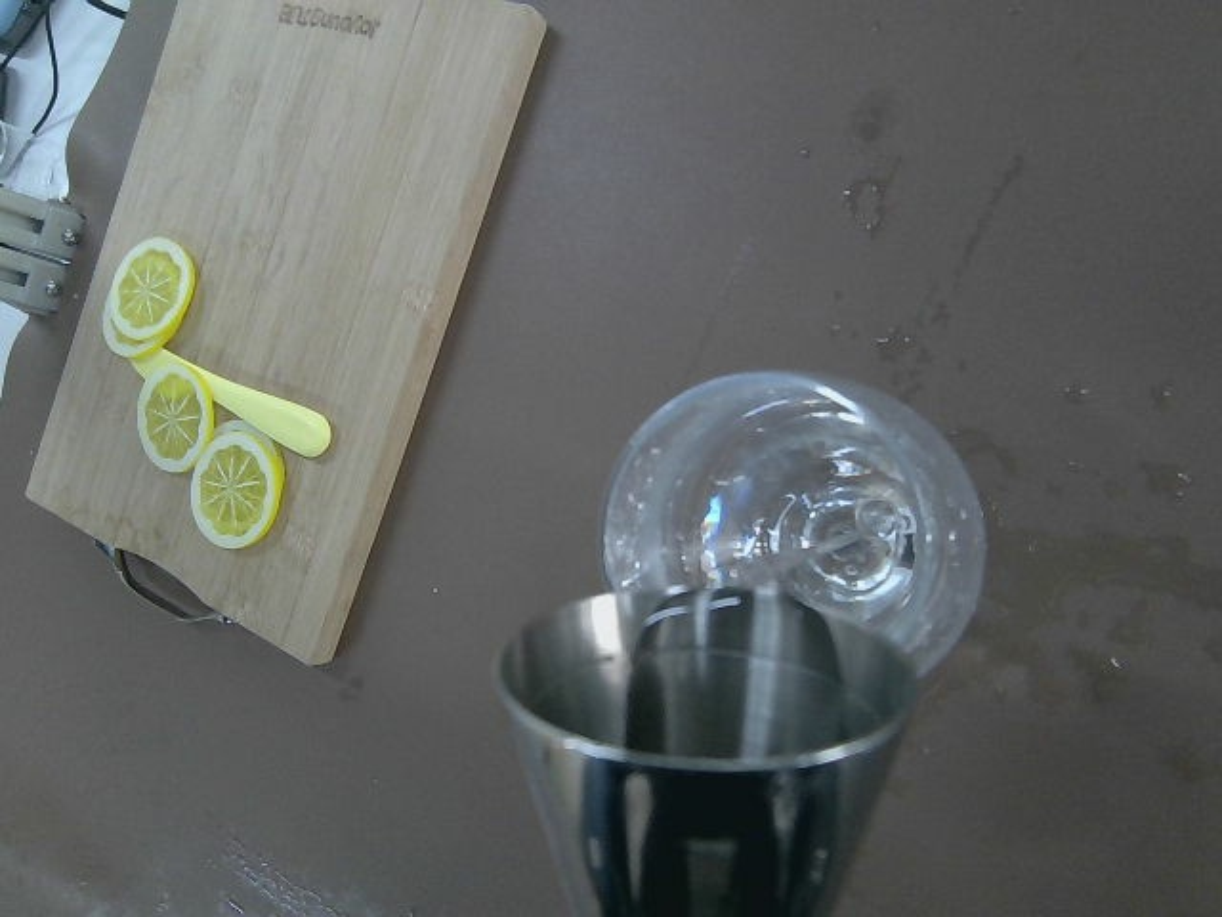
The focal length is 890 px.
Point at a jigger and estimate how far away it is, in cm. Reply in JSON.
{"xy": [707, 736], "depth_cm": 19.7}
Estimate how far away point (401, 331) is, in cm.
42.1
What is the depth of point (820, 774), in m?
0.159
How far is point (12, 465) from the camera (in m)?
0.556
